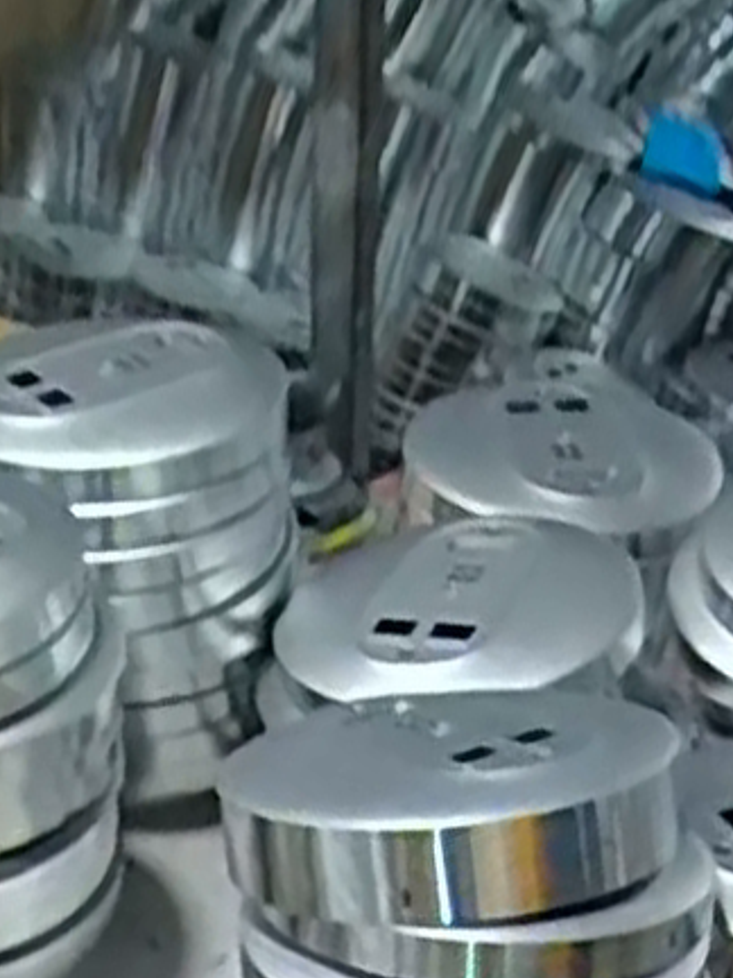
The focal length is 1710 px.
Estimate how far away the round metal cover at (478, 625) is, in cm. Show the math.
Edges: (274, 628), (645, 595)
Real size ≈ 14.2 cm
Size in pixels = √((645 − 274)² + (628 − 595)²) = 372 px
Depth = focal length × real size ÷ size in pixels = 1710 × 14.2 ÷ 372 = 65.3 cm
